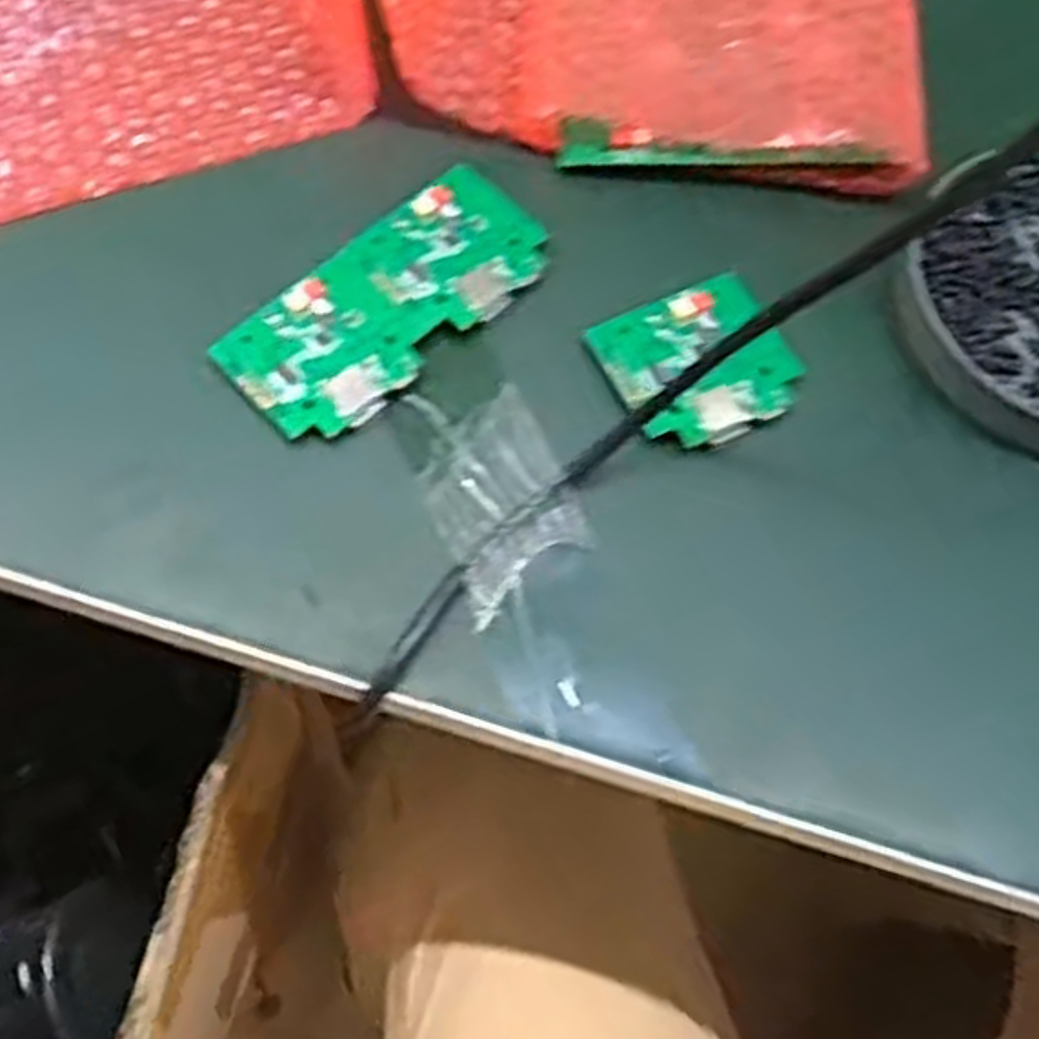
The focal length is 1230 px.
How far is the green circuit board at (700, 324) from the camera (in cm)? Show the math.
Edge pixels: (625, 406), (781, 332)
Real size: about 5.7 cm
Size in the image = sqrt((781 - 625)^2 + (406 - 332)^2) = 173 px
Depth = focal length * real size / size in the image = 1230 * 5.7 / 173 = 40.5 cm
